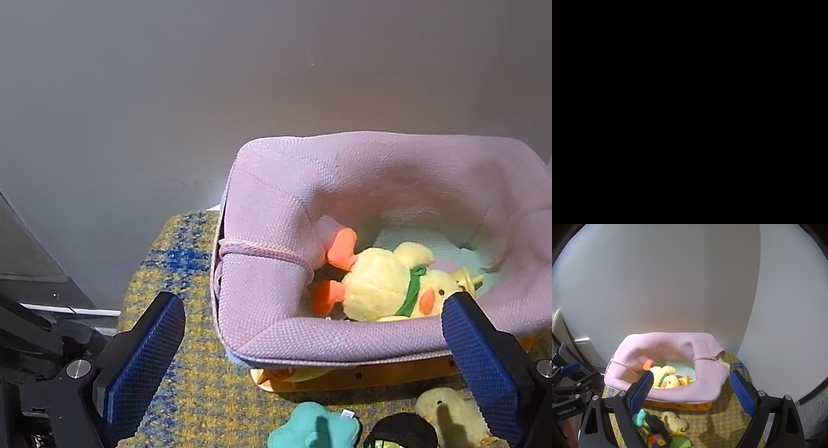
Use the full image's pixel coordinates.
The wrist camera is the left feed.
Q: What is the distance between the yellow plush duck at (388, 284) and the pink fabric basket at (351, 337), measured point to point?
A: 11.4 centimeters or so.
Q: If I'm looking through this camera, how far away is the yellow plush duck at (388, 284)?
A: The depth is 30.0 centimeters.
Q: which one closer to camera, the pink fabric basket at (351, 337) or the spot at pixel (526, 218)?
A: The pink fabric basket at (351, 337) sits closer.
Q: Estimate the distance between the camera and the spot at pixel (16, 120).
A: Around 38.0 centimeters.
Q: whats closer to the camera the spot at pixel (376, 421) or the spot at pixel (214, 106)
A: Closer: the spot at pixel (376, 421)
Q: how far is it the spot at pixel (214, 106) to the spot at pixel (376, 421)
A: I get 36.9 centimeters.
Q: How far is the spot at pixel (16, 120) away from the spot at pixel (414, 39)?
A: Somewhere around 51.1 centimeters.
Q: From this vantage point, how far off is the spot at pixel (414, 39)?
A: About 31.6 centimeters from the camera.
